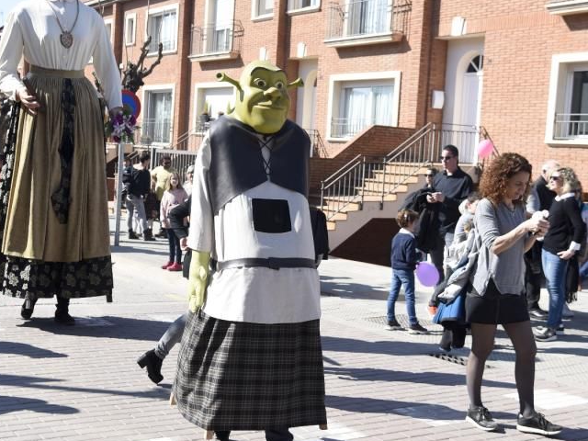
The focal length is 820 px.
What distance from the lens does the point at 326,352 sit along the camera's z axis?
6.90 m

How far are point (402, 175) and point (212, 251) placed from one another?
1371 centimetres

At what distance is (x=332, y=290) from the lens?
1060cm

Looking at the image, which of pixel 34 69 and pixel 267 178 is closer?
pixel 267 178

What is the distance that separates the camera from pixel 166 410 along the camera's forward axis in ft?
16.5

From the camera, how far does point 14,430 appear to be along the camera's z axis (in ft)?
14.5

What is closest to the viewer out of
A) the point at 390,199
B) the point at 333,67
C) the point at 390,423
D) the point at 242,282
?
the point at 242,282

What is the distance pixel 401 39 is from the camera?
1991 centimetres

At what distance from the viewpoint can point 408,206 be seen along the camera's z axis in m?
9.26

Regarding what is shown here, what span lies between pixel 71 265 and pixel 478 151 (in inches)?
427

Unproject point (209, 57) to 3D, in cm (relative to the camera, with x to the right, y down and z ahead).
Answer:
(-274, -532, 2643)

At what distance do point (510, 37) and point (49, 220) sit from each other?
1330cm

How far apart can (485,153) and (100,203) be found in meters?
10.9

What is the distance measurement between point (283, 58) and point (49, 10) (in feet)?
58.6

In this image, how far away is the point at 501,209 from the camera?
17.4ft

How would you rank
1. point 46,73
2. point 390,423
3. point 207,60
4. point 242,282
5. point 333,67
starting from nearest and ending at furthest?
point 242,282 < point 390,423 < point 46,73 < point 333,67 < point 207,60

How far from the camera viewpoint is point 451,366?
6.86m

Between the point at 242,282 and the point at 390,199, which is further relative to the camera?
the point at 390,199

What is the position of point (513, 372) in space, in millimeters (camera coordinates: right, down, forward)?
(1803, 1252, 6862)

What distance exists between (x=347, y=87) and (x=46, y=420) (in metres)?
18.3

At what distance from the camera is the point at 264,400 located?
4.07 metres

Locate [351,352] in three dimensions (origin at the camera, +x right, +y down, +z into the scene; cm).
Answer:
(49, 112, 703)

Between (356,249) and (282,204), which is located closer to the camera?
(282,204)
